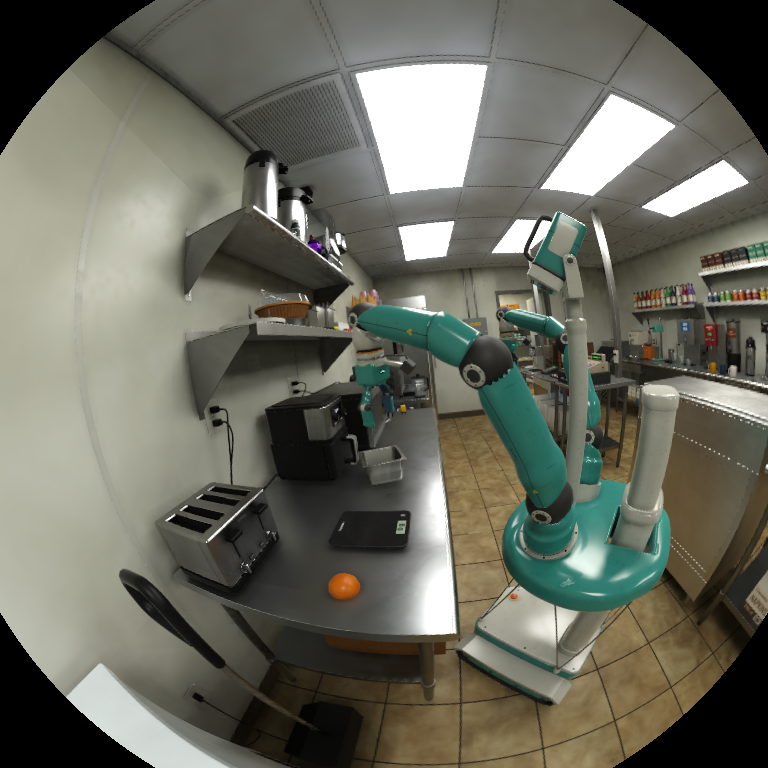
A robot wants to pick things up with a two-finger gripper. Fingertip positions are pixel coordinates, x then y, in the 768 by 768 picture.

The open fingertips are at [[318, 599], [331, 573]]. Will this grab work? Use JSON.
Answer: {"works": false, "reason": "misses"}

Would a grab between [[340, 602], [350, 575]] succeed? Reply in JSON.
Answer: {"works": true}

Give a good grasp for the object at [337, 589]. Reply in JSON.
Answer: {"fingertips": [[325, 591], [360, 578]]}

